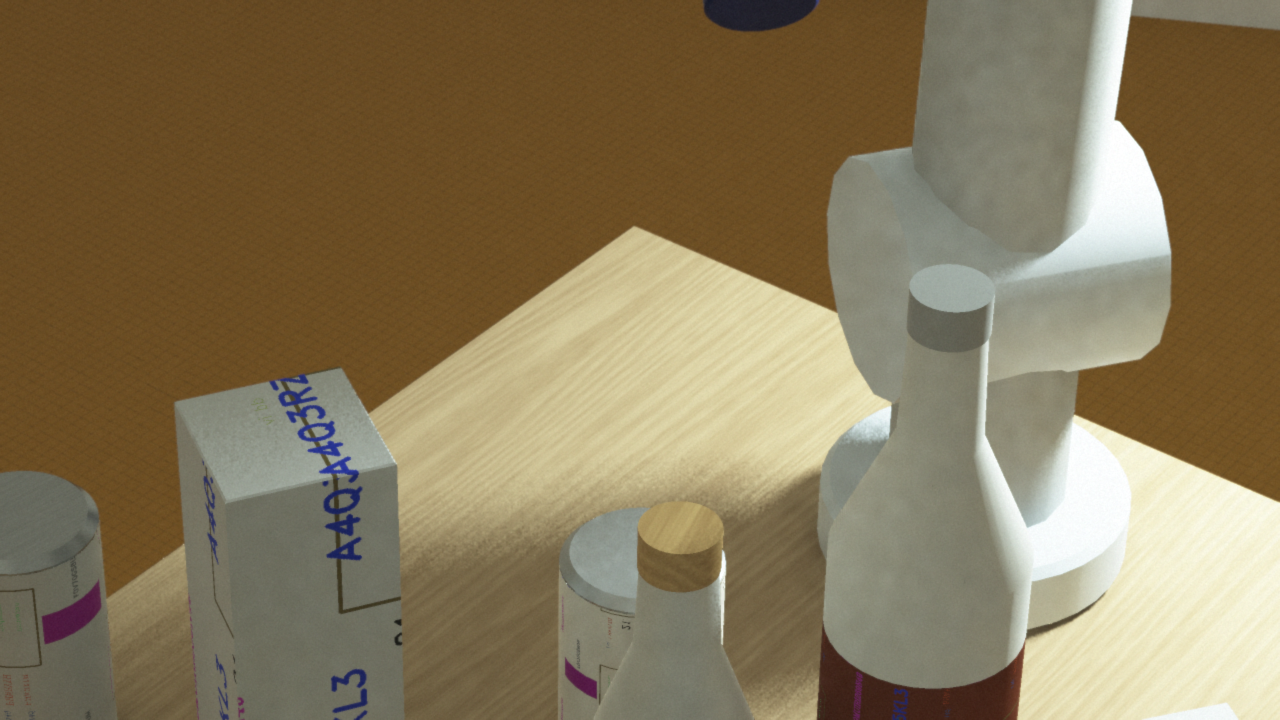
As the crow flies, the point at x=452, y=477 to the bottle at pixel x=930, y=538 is 0.4 m.
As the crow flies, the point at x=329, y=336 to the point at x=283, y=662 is 1.7 m.
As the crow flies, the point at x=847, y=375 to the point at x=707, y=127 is 1.6 m.
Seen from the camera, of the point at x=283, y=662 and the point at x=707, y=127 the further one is the point at x=707, y=127.
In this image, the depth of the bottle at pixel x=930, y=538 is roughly 1.3 m.
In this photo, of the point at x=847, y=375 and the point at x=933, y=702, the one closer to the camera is the point at x=933, y=702.
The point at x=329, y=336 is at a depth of 3.0 m.
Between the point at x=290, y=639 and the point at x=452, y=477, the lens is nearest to the point at x=290, y=639.
